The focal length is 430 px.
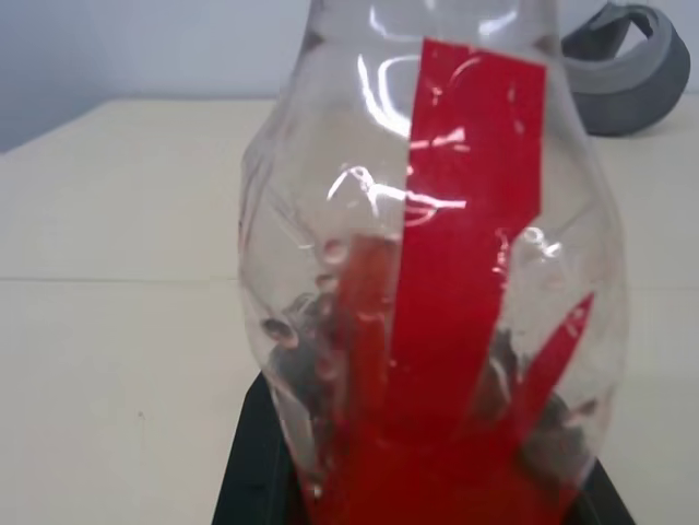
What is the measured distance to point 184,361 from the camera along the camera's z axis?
0.644 feet

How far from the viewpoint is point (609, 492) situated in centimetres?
6.4

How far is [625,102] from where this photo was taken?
1.224 feet

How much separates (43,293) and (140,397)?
12.0 cm

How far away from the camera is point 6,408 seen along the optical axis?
0.180 meters

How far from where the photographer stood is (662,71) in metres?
0.361

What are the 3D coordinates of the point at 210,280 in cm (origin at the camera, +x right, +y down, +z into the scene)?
(-8.0, 0.9, 24.7)

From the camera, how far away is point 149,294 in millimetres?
241

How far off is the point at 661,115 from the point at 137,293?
45.0cm

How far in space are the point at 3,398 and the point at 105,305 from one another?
6.4cm

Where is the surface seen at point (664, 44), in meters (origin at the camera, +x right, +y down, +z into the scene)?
(0.261, -0.182, 0.352)

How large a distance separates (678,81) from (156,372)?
46.1 centimetres

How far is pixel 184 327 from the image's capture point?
0.216 meters

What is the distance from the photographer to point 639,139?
0.390 metres

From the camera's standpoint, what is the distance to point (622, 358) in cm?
17.6

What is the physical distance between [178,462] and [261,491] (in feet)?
0.385

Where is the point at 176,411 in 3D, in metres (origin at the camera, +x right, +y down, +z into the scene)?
(-0.070, 0.060, 0.173)
